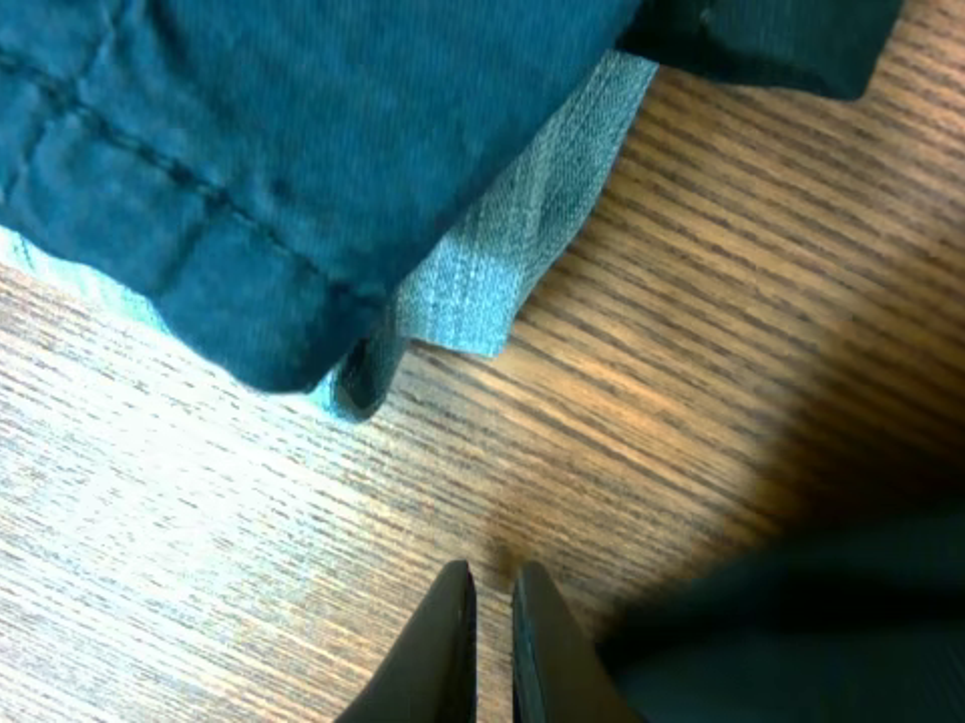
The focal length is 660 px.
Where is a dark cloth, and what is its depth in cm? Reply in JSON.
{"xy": [787, 43], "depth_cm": 5.2}
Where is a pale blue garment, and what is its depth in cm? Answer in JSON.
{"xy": [461, 298], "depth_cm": 7.5}
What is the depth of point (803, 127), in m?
0.082
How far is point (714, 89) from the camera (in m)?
0.083
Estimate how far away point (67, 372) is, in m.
0.107
